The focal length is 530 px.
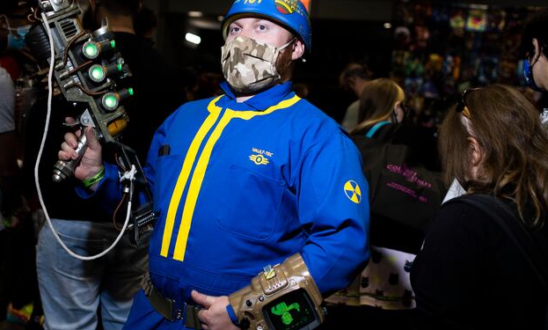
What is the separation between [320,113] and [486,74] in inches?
231

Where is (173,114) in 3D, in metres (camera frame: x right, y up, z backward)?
(-0.33, 0.17, -1.76)

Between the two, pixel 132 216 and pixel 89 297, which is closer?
pixel 132 216

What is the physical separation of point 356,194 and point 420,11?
5.97 meters

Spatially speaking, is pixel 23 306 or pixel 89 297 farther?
pixel 23 306

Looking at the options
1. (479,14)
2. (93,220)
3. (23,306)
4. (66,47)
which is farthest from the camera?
(479,14)

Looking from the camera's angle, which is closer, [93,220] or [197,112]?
[197,112]

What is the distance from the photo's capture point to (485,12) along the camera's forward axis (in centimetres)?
664

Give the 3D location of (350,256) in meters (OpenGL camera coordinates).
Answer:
(0.19, -0.22, -1.31)

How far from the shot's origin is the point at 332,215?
1.32m

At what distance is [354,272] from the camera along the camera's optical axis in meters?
1.34

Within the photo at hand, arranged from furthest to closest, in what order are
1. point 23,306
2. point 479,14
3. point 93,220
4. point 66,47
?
point 479,14
point 23,306
point 93,220
point 66,47

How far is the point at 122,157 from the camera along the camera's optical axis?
1.61 m

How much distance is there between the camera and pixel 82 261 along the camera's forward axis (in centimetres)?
214

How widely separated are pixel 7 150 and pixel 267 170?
1380mm

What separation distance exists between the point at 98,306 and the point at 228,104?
1.51 metres

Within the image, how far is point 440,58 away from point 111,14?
5168mm

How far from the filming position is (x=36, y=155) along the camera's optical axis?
2202 millimetres

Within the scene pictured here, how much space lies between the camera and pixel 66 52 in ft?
4.76

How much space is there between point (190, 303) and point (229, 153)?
0.42m

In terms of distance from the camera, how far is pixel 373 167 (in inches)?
102

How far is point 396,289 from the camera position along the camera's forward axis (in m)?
2.67

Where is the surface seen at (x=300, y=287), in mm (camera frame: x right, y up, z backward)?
(62, -290, -1277)
